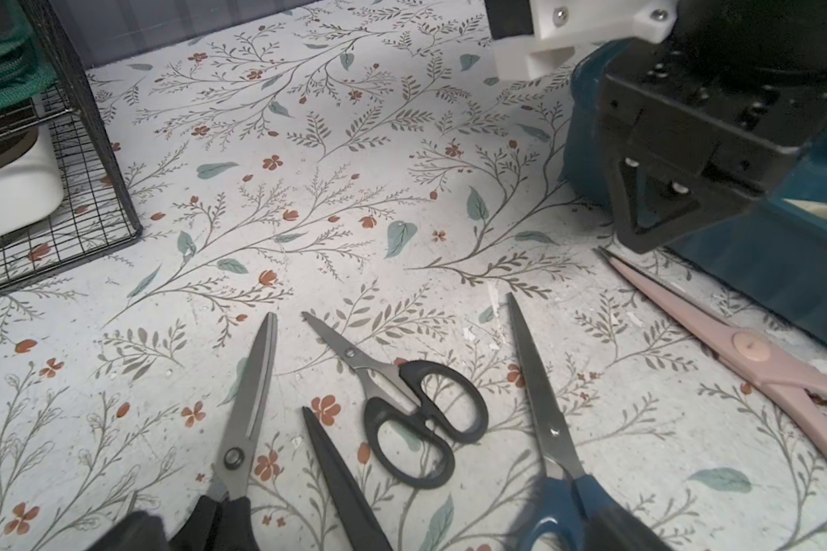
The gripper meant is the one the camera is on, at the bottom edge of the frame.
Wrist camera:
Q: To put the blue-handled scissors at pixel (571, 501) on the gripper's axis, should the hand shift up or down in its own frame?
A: Down
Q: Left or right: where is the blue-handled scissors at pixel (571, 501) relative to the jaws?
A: Right
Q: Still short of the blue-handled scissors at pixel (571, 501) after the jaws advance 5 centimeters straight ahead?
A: Yes
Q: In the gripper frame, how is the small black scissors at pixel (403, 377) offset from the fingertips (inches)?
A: Right by 0.7 inches, down by 2.5 inches, forward by 5.0 inches
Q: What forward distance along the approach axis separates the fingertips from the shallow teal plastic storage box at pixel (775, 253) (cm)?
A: 14.5 centimeters
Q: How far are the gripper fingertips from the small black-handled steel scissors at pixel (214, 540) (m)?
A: 0.129 meters
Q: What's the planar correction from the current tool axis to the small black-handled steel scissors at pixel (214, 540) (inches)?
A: Left by 2.6 inches, down by 3.6 inches
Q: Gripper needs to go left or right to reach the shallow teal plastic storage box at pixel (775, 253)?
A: Right
